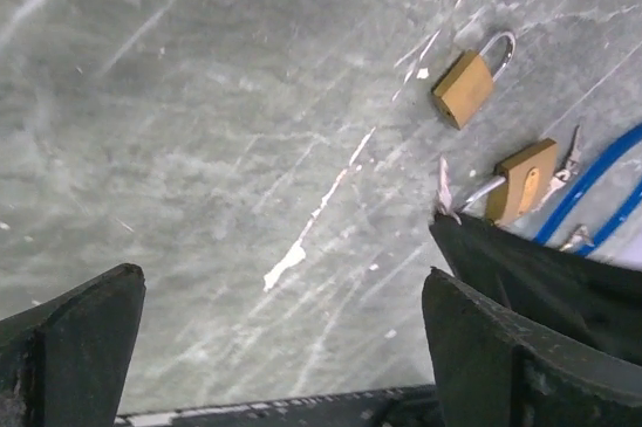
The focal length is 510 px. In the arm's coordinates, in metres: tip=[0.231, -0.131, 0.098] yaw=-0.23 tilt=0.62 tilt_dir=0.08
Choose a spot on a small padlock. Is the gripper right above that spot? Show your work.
Small padlock: at (463, 89)
Spot straight below the gripper: (162, 137)
Gap right in the image ≈ 0.163 m
Gap up in the image ≈ -0.015 m (measured in the arm's xy plane; from this camera angle, the point appears above the landing spot)
Image right, in the arm's axes = (cos(yaw), sin(yaw)) = (cos(-0.23), sin(-0.23)) = (0.974, -0.228)
Image up, in the arm's axes = (-sin(yaw), cos(yaw)) = (0.228, 0.974)
Move = gap right * image right + gap up * image up = 0.163 * (0.974, -0.228) + (-0.015) * (0.228, 0.974) = (0.155, -0.052) m
Target = tip + move = (0.231, -0.131) + (0.155, -0.052) = (0.386, -0.183) m
Distance to move = sqrt(0.155^2 + (-0.052)^2) = 0.163 m
Lined up (within 0.02 m)? 0.163 >= 0.02, so no
